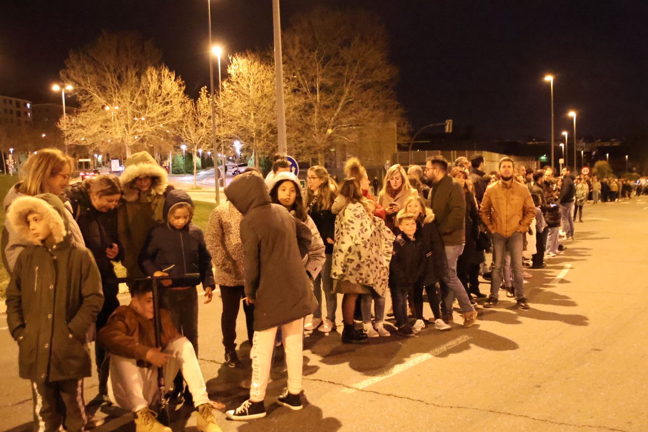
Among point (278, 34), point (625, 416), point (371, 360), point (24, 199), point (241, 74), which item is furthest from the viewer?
point (241, 74)

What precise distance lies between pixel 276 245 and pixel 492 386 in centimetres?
236

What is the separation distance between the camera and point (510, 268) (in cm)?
978

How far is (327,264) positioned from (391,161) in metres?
41.1

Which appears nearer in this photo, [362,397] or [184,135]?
[362,397]

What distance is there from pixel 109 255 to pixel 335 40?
123 feet

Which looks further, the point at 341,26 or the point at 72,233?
the point at 341,26

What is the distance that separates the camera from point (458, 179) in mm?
9075

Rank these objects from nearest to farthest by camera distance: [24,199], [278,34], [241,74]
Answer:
[24,199]
[278,34]
[241,74]

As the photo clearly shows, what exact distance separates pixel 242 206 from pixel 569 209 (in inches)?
570

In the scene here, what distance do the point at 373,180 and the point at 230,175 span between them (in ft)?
98.4

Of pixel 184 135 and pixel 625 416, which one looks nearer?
pixel 625 416

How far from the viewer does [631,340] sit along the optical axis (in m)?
6.81

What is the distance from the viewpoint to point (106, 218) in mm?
5326

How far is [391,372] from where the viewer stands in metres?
5.99

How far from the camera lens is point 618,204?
39374 mm

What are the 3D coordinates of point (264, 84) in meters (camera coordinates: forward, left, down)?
(35.13, 3.33, -7.35)

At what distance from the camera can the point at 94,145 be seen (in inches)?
1490

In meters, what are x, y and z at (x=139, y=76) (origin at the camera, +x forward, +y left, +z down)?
(37.36, 10.83, -8.24)

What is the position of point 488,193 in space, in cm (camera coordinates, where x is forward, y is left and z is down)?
(875, -232, -31)

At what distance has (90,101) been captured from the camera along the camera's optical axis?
120ft

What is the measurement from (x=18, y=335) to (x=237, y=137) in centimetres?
3546

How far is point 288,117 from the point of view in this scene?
38.1 meters
